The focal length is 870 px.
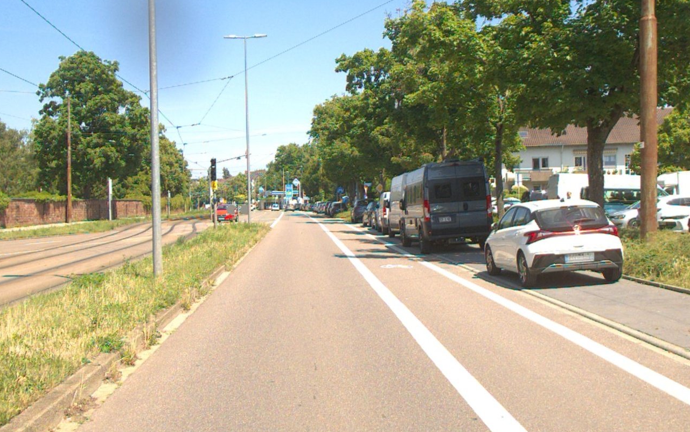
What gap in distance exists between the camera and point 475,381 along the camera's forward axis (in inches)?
305

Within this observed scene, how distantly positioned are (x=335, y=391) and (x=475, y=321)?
4605 mm

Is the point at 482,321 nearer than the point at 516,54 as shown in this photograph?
Yes

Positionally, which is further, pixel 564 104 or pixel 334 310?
pixel 564 104

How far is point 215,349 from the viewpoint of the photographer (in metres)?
9.31

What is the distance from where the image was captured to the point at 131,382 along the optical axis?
758 centimetres

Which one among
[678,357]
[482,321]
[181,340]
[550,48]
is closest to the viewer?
[678,357]

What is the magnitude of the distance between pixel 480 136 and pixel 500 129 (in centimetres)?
74

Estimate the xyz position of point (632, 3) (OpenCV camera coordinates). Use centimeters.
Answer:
(615, -433, 1880)

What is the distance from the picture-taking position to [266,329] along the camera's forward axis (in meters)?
10.8

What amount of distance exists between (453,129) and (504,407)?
33122 millimetres

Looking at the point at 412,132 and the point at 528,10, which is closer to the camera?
the point at 528,10

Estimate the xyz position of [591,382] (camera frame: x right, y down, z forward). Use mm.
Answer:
(2168, 1395, 7785)

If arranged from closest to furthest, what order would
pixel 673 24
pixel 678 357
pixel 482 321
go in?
pixel 678 357
pixel 482 321
pixel 673 24

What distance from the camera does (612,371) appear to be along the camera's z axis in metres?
8.24

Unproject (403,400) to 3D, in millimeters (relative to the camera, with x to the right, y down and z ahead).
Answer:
(463, 1398, 6973)

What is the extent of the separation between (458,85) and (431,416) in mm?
24392

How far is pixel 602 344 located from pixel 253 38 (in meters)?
39.7

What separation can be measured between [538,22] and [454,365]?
14.3 meters

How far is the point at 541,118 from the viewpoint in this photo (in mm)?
21158

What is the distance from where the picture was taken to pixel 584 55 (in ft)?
68.8

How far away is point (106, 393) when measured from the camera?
711 cm

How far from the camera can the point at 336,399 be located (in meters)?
6.88
